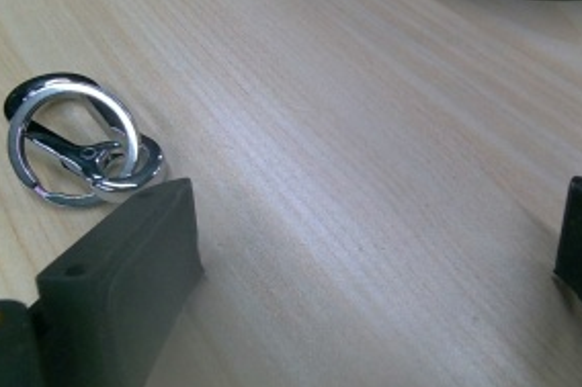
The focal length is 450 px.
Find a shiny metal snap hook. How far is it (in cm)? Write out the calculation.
Location: (134, 150)
Edge pixels: (10, 148), (136, 131)
Size in pixels = √((136 − 10)² + (148 − 131)²) = 127 px
Physical size ≈ 3.0 cm
Depth = focal length × physical size / size in pixels = 450 × 3.0 / 127 = 10.6 cm
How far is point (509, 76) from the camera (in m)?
0.128
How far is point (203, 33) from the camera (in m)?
0.137
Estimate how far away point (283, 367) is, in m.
0.091
